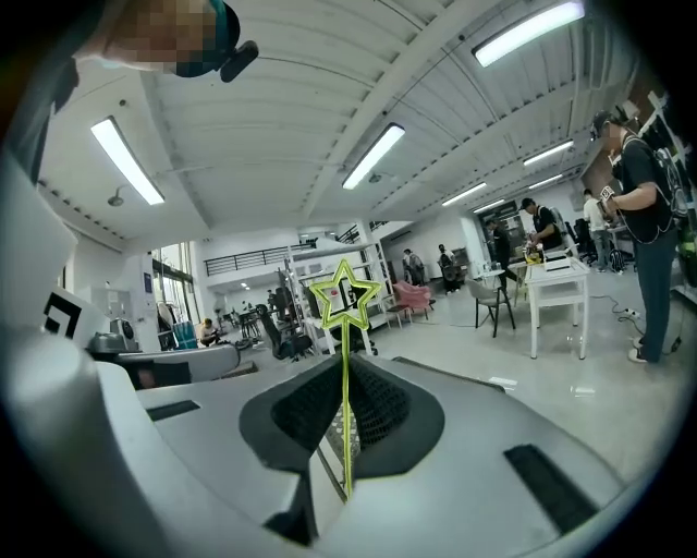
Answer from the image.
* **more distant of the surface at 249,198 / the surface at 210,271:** the surface at 210,271
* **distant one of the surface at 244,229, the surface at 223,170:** the surface at 244,229
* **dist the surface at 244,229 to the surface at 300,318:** 2.02 m
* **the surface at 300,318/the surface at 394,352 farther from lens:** the surface at 300,318
